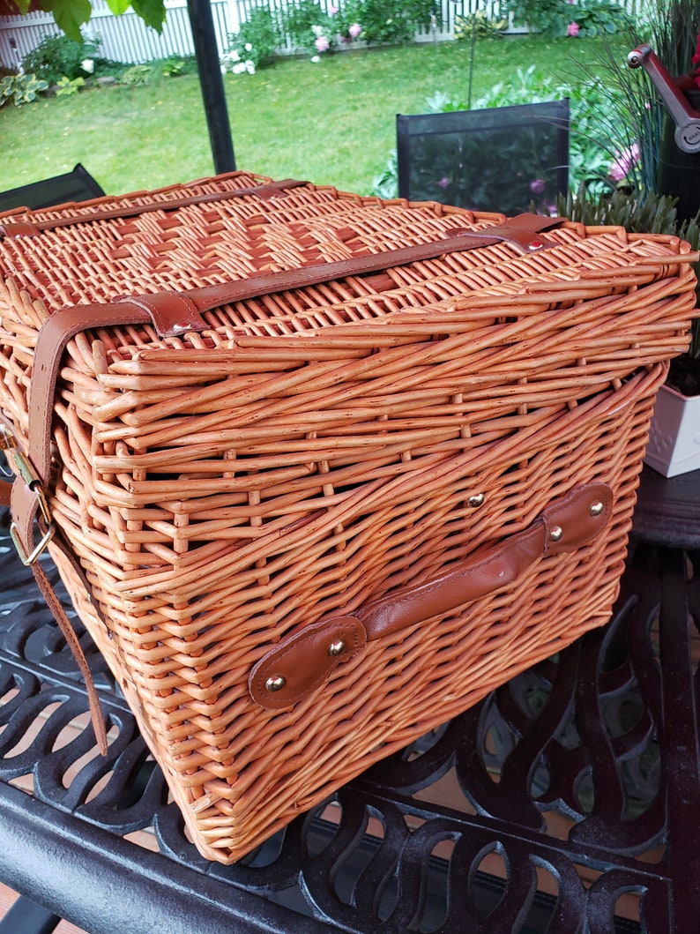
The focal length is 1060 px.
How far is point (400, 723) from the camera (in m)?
0.516
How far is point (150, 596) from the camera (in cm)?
43.0
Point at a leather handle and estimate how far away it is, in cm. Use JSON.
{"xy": [425, 598], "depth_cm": 48.3}
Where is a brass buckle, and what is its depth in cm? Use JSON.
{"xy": [42, 503], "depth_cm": 45.9}
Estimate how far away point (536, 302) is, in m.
0.474
